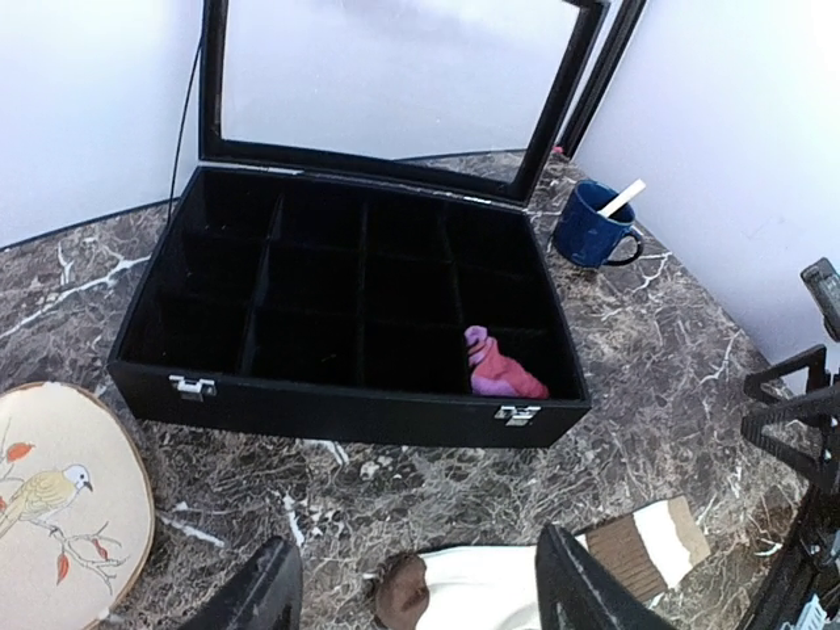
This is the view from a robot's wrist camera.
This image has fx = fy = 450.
Query: Which border of the frame, right or left, lies furthest from the round beige plate at (76,512)?
Result: Right
Query: With pixel columns counted from the left edge, is the centre column minus the black case at (246,347)'s column positive or negative?
Result: Positive
